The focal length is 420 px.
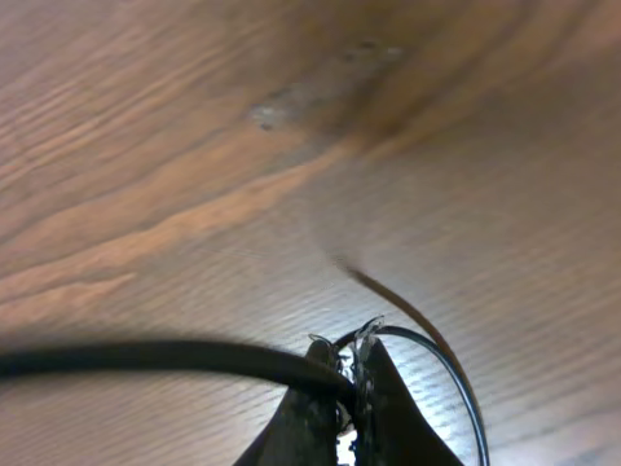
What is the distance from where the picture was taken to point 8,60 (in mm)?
246

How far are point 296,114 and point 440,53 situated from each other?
77 mm

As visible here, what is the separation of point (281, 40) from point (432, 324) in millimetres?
164

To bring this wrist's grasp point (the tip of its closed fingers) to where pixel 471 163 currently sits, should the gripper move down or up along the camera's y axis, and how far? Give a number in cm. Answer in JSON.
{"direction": "up", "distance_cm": 6.9}

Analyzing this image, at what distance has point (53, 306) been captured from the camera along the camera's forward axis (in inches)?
9.87

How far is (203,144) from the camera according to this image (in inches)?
8.94

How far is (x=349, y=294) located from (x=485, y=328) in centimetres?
7.0

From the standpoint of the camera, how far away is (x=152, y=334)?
240mm

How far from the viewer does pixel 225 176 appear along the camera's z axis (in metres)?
0.23

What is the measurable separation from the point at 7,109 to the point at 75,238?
8.3 cm

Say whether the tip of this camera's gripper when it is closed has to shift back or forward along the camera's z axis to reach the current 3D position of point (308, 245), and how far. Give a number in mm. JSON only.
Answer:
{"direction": "forward", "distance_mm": 125}

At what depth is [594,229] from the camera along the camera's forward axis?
0.630 ft

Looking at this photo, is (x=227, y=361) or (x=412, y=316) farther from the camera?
(x=227, y=361)

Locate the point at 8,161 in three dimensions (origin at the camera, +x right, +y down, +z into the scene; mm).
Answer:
(-171, -41, 250)

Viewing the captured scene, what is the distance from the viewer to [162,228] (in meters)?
0.23

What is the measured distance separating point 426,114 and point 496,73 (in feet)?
0.13

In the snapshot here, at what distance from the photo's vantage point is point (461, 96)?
20.0cm

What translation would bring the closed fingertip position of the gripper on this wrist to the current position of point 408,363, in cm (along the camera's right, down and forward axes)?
(4.3, 3.3, 11.9)

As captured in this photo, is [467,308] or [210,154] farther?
[210,154]

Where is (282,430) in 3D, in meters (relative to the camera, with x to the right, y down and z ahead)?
(-0.004, 0.029, 0.063)

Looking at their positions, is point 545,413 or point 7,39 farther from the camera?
point 7,39

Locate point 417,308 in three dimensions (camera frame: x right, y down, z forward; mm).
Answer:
(55, 39, 211)

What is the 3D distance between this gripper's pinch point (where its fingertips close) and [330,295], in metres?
0.12

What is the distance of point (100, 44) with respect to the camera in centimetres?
23.5

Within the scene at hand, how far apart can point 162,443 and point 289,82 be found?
8.31 inches
